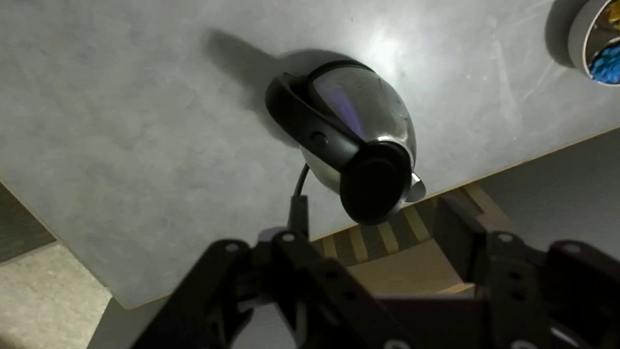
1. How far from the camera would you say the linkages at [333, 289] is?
9 centimeters.
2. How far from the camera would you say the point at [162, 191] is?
64 centimeters.
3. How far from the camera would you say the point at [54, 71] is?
52 centimeters.
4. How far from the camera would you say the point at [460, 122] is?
63 centimeters.
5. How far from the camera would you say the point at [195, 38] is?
52 centimeters.
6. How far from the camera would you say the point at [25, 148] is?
57 centimeters.
